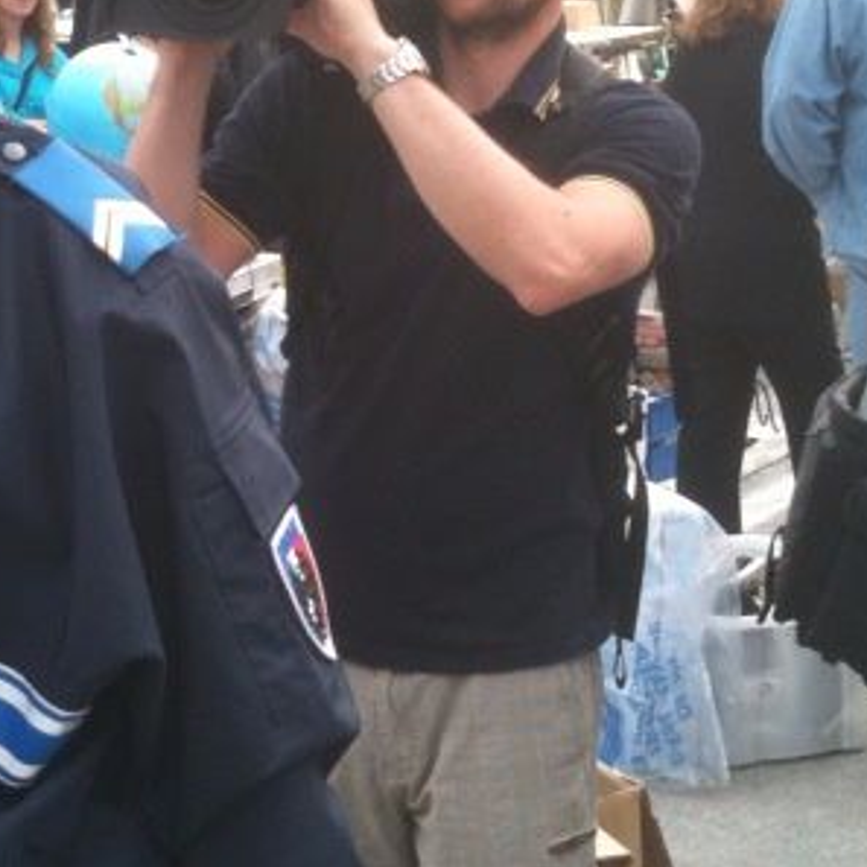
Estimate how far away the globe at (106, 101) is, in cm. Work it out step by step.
Opposite edges: (122, 36), (81, 151)
Actual span ≈ 23.4 cm
Apparent span = sqrt((122 - 81)^2 + (151 - 36)^2) = 122 px
Focal length ≈ 2330 px
Distance from the camera = focal length * actual span / apparent span = 2330 * 23.4 / 122 = 446.9 cm
